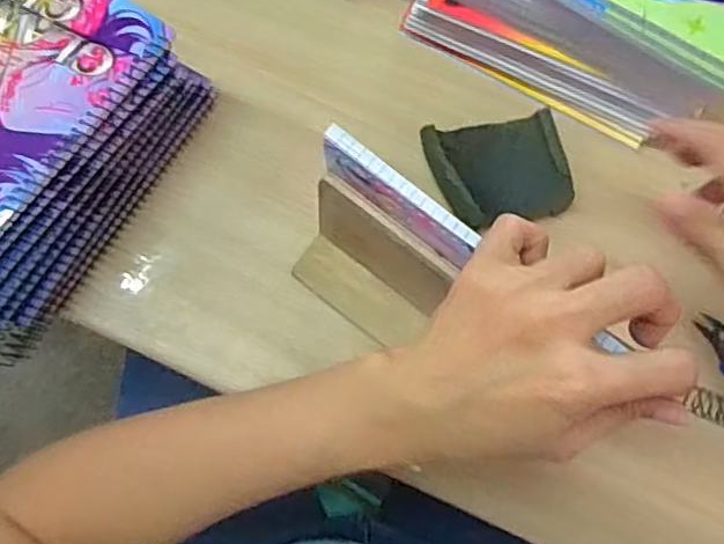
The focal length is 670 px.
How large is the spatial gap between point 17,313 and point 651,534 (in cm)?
43.0

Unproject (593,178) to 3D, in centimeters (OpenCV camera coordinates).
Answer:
(16.7, -6.9, 48.0)

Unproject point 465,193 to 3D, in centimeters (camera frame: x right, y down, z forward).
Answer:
(6.9, -5.4, 44.4)

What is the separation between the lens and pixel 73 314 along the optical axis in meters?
0.442

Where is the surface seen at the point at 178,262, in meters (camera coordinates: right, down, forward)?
(-0.127, -0.009, 0.456)

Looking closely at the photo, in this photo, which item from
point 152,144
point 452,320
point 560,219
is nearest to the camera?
point 452,320

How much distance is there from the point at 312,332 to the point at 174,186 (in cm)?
14.1

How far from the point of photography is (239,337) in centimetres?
45.5

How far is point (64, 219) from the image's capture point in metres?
0.398

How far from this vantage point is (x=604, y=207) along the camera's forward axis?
47.1 cm

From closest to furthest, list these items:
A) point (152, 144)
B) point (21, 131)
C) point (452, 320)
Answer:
point (452, 320)
point (21, 131)
point (152, 144)

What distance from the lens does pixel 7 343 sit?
40.4 centimetres

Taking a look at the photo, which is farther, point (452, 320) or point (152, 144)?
point (152, 144)

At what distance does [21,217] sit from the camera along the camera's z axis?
37.3 centimetres

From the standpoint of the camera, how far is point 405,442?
0.981 ft

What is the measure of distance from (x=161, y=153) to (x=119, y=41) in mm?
86

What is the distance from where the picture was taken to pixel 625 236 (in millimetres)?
465

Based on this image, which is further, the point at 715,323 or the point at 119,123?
the point at 715,323

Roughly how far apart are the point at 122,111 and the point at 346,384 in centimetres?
21.7

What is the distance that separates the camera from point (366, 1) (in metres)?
0.510

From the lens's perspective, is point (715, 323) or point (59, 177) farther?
point (715, 323)

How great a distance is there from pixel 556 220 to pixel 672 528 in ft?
0.708

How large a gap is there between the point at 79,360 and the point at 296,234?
1.063 metres
